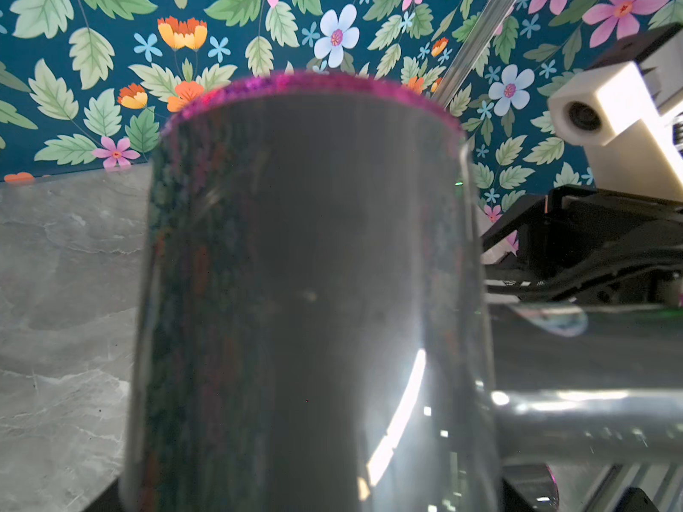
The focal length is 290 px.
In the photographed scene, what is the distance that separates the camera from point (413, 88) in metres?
0.69

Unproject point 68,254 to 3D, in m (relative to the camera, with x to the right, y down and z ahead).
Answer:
(-0.358, -0.003, 0.343)

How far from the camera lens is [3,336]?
0.919 feet

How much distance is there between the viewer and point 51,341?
0.964ft

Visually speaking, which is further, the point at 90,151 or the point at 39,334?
the point at 90,151

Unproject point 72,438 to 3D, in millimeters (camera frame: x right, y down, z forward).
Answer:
(-272, 174, 264)

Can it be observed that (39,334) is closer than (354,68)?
Yes

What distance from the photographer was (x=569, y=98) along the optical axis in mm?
156

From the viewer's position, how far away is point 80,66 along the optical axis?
0.33 meters

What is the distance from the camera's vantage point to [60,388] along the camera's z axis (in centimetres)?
27.8

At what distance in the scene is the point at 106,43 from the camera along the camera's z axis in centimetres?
32.8

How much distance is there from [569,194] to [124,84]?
50.9cm

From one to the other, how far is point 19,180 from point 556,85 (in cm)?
92.3

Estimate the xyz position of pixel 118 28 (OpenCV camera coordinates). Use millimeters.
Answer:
(-272, -260, 325)

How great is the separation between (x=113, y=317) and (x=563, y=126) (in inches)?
17.85

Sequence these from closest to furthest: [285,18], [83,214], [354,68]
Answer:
[83,214] < [285,18] < [354,68]

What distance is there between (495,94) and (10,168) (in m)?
0.89

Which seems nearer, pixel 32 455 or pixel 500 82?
pixel 32 455

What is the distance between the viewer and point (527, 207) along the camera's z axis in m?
0.21

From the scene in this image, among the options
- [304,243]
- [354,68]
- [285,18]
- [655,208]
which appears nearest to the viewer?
[304,243]

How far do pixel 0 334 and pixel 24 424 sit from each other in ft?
0.33

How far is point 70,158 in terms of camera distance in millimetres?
396

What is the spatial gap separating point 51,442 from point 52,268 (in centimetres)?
19.1
